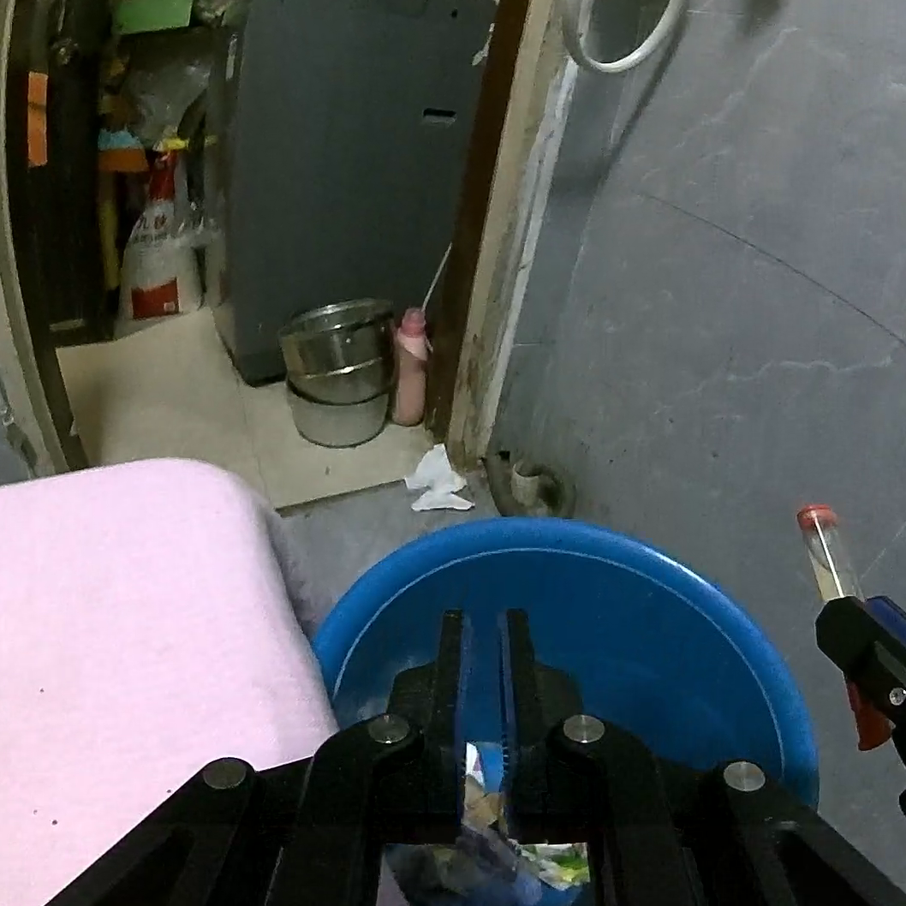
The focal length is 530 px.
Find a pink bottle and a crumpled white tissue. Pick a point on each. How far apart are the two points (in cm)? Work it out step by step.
Pink bottle: at (411, 367), depth ≈ 96.4 cm
Crumpled white tissue: at (435, 480), depth ≈ 94.8 cm
Gap in the image plane ≈ 21.8 cm
Depth gap = 96.4 − 94.8 = 1.6 cm
Distance = √(gap in the image plane² + depth gap²) = √(21.8² + 1.6²) = 21.9 cm
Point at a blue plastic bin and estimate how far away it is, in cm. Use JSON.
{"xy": [645, 590], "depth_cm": 32.0}
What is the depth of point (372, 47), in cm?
68.3
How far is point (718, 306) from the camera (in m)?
0.569
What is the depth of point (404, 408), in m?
1.024
